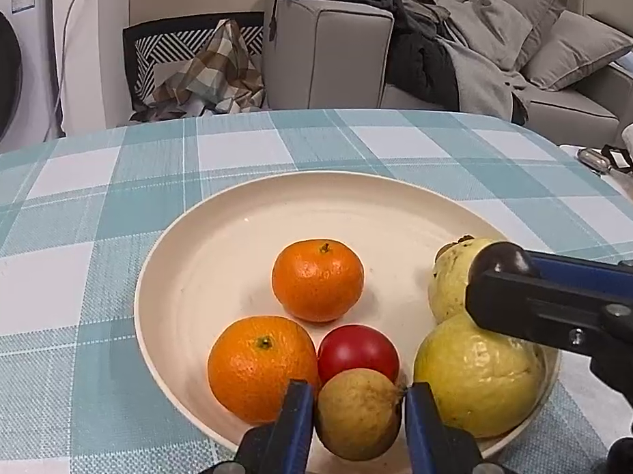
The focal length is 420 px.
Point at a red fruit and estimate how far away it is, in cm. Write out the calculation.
Location: (358, 353)
Edges: (318, 355), (397, 352)
Apparent size = √((397 − 318)² + (355 − 352)²) = 79 px
Physical size ≈ 3.2 cm
Distance from the camera = focal length × physical size ÷ apparent size = 420 × 3.2 ÷ 79 = 17.0 cm
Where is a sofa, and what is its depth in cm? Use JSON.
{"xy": [569, 114], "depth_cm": 119.3}
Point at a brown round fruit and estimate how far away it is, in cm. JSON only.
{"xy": [358, 417], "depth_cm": 11.9}
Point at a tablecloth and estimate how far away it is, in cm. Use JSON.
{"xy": [29, 280], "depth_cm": 20.9}
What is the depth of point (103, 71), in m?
1.108
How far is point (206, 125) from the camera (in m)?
0.394
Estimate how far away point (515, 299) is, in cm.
11.3
